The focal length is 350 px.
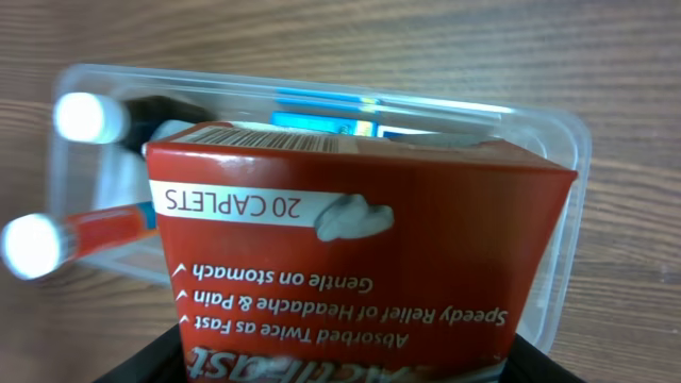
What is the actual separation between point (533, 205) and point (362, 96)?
0.25m

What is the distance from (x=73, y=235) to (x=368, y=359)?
0.21m

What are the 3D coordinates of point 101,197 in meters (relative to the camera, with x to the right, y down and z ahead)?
(-0.240, 0.007, 0.349)

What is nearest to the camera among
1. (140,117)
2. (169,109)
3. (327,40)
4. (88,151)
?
(140,117)

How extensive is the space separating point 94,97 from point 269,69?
0.458 ft

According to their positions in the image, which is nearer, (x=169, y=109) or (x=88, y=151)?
(x=169, y=109)

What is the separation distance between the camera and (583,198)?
0.833 feet

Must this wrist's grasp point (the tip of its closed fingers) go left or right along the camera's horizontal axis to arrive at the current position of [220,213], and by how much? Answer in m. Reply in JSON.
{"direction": "left", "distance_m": 0.017}

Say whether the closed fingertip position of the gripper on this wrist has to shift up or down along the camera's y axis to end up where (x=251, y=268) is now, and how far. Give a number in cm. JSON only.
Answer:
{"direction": "up", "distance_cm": 2.2}

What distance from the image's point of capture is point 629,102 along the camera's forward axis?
0.804 feet

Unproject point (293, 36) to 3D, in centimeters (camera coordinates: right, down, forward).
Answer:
(-3.8, -13.2, 29.7)

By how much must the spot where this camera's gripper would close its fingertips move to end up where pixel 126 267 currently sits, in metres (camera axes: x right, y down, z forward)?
(-0.213, 0.044, 0.252)

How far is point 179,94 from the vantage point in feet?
1.06

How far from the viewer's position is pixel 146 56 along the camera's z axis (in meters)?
0.33

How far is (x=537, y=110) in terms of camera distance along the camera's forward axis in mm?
258

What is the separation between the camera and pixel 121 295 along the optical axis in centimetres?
34.9

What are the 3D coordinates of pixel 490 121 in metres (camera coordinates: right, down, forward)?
(0.118, -0.053, 0.266)

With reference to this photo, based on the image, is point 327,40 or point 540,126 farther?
point 327,40

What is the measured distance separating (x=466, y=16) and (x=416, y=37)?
4.0 cm

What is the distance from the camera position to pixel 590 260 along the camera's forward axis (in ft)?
0.84

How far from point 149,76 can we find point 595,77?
37.8cm

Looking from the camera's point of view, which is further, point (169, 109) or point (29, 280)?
point (29, 280)

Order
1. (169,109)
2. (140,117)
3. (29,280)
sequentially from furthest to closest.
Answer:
(29,280) → (169,109) → (140,117)

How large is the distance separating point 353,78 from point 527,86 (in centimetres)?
13.4

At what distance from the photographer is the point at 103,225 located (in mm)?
222

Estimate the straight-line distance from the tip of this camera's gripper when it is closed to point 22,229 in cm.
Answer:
20.3

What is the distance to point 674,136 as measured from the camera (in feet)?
0.79
